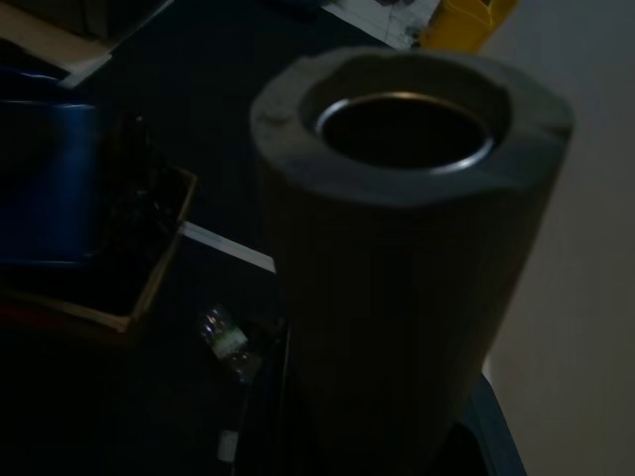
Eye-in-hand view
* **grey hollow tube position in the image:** 397,258
